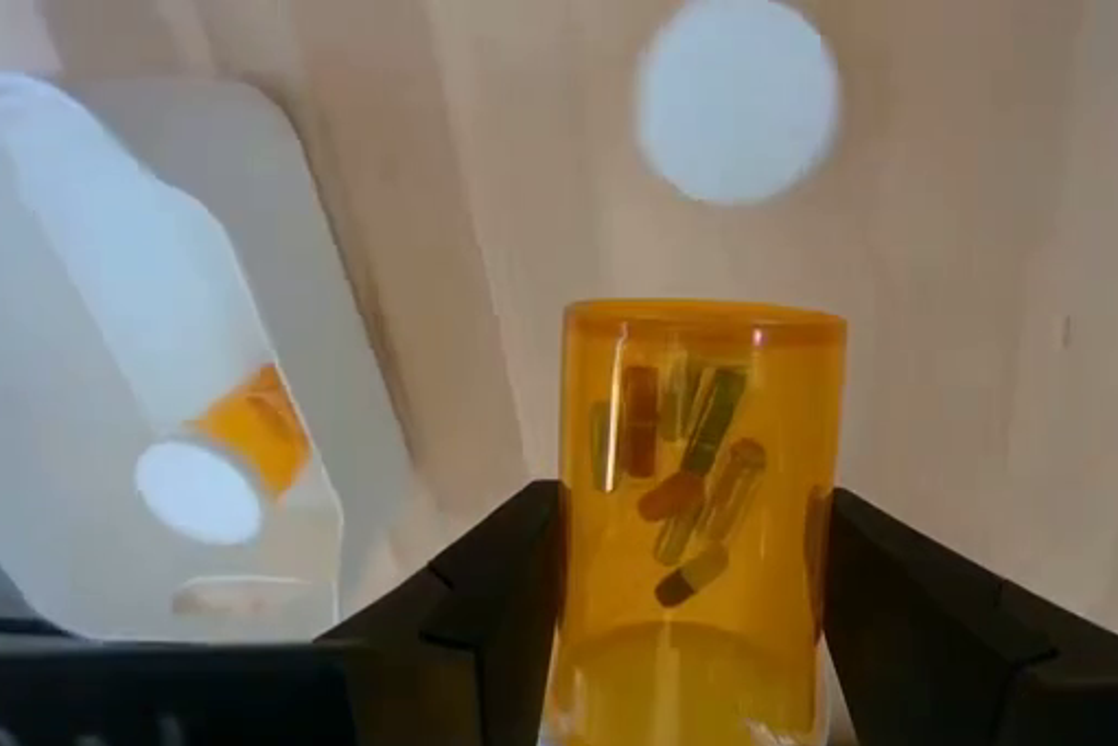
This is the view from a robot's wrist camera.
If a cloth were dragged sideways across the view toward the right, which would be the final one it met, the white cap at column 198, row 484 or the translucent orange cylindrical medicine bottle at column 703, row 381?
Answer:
the translucent orange cylindrical medicine bottle
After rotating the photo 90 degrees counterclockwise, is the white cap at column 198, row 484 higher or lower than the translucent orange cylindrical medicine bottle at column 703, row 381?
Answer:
lower
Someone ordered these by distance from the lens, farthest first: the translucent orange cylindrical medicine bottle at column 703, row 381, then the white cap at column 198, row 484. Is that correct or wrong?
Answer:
wrong
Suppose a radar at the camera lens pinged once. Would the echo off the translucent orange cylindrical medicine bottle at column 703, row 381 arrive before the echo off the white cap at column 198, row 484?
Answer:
yes
